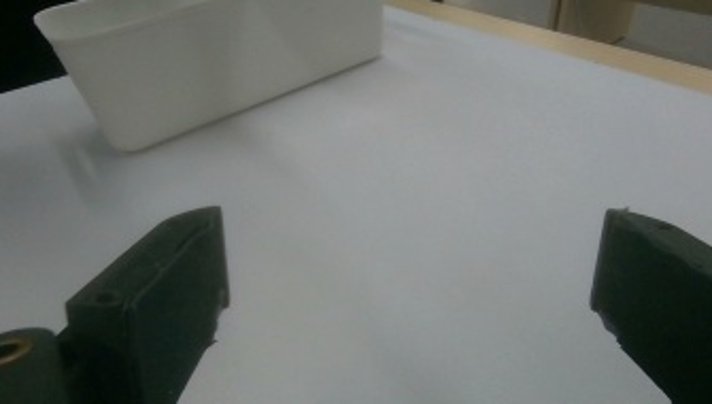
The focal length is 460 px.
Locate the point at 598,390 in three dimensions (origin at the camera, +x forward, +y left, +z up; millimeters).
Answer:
(186, -99, -77)

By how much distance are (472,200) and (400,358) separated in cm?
11.7

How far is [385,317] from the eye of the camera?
0.734 ft

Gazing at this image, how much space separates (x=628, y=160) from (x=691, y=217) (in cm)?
5.9

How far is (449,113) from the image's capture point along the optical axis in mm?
364

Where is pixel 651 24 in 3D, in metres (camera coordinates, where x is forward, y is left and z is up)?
(2.124, -1.393, 0.837)

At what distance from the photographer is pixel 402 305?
0.229 meters

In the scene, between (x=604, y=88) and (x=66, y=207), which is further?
(x=604, y=88)

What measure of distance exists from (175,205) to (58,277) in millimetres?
77

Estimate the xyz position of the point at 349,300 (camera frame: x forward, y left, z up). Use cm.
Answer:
(23.4, 0.3, -5.0)

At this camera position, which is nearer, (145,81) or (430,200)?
(430,200)

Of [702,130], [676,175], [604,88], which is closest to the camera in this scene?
[676,175]

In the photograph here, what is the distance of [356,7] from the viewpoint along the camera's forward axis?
1.327ft

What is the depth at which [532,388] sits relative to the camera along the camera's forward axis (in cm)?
19.0

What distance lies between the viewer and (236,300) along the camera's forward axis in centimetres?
24.2

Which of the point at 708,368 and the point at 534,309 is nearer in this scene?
the point at 708,368

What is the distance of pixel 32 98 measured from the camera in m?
0.458

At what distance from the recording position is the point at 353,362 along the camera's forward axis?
0.208 meters

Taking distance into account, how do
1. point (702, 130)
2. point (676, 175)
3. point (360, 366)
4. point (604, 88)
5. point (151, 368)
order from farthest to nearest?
point (604, 88) → point (702, 130) → point (676, 175) → point (360, 366) → point (151, 368)

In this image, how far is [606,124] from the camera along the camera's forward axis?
0.333m

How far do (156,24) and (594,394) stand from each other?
338 millimetres

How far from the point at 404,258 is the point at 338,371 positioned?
0.073m

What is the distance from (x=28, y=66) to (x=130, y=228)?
452 mm
